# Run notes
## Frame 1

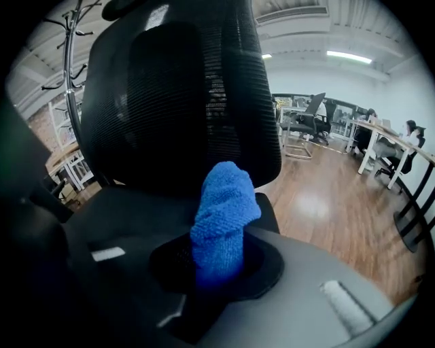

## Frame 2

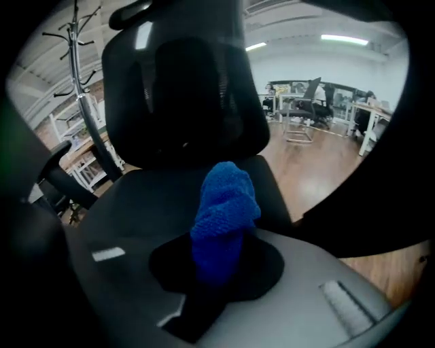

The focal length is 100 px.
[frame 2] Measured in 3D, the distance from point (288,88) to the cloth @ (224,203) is 128.0 inches.
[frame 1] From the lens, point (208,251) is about 2.8 inches away.
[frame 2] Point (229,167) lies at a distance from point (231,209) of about 1.7 inches.
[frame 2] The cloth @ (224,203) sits 3.3 inches from the camera.
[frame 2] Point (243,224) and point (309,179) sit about 43.2 inches from each other.
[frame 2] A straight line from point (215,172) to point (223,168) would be 0.3 inches long.
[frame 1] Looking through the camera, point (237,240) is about 2.9 inches away.
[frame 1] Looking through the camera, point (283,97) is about 112.0 inches away.
